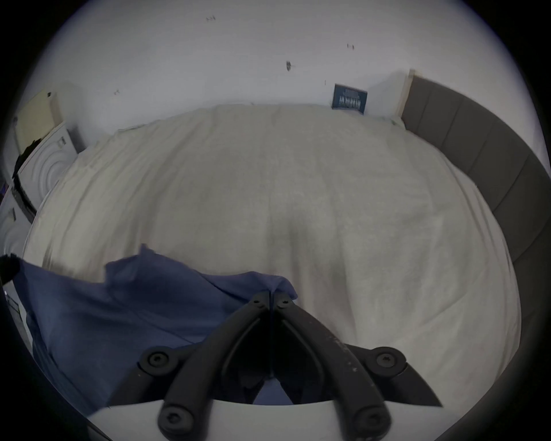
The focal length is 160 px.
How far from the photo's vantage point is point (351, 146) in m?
0.295

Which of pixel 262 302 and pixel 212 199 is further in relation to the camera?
pixel 212 199

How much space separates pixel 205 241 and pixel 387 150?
407 millimetres

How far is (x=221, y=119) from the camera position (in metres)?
0.410

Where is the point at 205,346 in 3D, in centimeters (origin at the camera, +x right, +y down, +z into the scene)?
(-2.8, 5.0, 4.9)

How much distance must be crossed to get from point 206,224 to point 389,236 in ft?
0.686

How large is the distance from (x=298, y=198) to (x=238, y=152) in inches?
5.71

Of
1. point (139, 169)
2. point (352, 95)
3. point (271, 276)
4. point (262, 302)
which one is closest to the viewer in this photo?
point (262, 302)

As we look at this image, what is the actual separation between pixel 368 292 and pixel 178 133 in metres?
0.524

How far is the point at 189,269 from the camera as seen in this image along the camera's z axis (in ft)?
0.435

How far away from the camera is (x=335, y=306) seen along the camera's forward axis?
12.0 centimetres

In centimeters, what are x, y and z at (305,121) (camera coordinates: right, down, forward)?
(8.3, -27.5, 39.2)

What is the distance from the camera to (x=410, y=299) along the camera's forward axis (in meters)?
0.116

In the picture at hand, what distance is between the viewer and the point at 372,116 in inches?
23.56

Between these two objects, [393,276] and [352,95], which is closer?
[393,276]

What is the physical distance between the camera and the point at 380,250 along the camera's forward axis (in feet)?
0.492

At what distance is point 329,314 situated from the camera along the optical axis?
0.383 feet

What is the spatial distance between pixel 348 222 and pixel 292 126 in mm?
297

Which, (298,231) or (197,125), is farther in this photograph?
(197,125)

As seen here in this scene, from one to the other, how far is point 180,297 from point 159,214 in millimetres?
110

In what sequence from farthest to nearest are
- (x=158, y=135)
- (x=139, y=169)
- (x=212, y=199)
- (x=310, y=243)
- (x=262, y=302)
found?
(x=158, y=135)
(x=139, y=169)
(x=212, y=199)
(x=310, y=243)
(x=262, y=302)

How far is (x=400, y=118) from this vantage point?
21.13 inches

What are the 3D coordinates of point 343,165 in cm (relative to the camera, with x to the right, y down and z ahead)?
(11.1, -9.0, 24.2)
